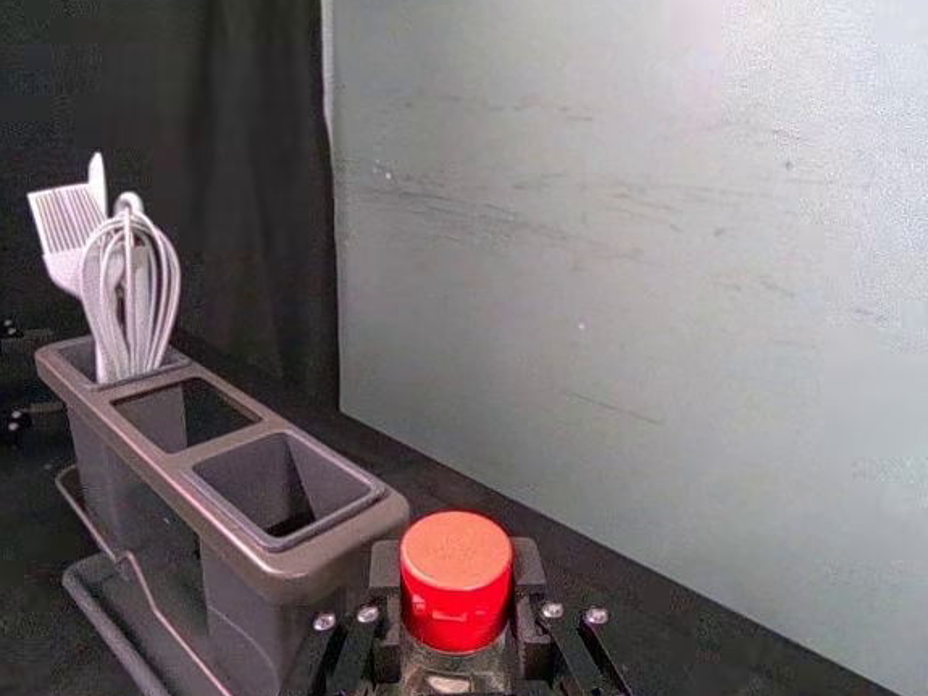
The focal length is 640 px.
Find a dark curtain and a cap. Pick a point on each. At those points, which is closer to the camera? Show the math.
Dark curtain: at (105, 70), depth ≈ 78.9 cm
Cap: at (459, 572), depth ≈ 13.8 cm
Depths: 13.8 < 78.9
Closer to the camera: cap
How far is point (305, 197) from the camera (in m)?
0.953
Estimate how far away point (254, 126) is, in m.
0.906
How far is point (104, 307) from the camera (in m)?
0.309
